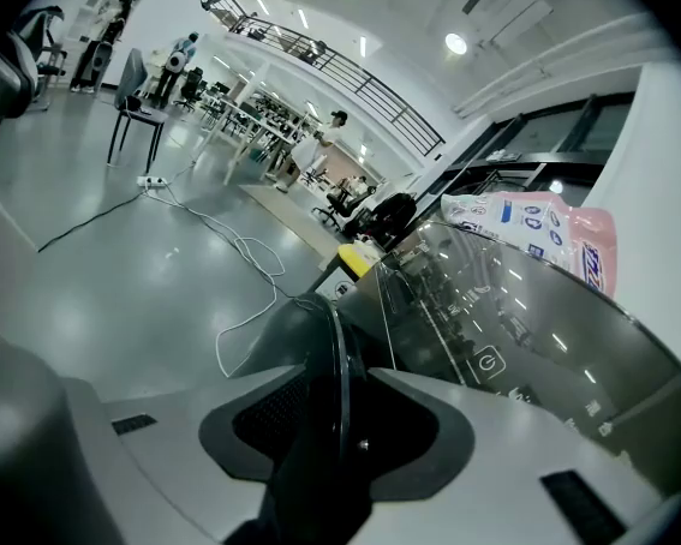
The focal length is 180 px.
With the spot at pixel (410,153) set to zero depth, the spot at pixel (356,166) sits at 1.03 metres.
Of the two, the spot at pixel (221,303) and the washing machine near (499,328), the farther is the spot at pixel (221,303).
The distance between the lens and the spot at pixel (263,311) is 0.98 metres.
The photo places the spot at pixel (255,191) at a depth of 2.14 metres.
The spot at pixel (190,228) is at a depth of 0.97 metres.
Looking through the camera, the spot at pixel (358,147) is about 5.04 metres away.
